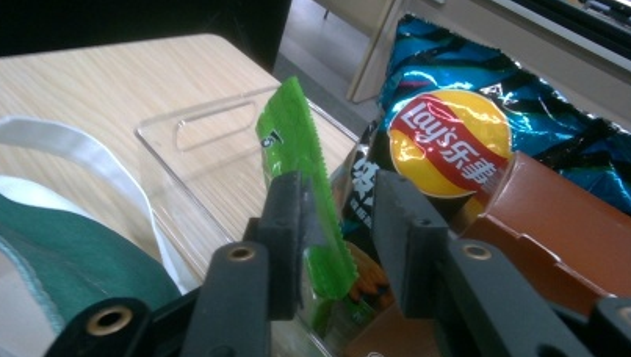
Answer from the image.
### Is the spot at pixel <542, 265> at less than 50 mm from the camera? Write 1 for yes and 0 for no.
0

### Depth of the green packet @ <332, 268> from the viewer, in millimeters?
Approx. 109 mm.

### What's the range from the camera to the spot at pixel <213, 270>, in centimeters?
Approx. 6 cm.

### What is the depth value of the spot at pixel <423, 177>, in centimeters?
Approx. 18 cm.

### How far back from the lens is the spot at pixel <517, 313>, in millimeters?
Approx. 53 mm.

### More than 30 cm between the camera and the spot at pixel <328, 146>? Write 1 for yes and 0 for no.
1

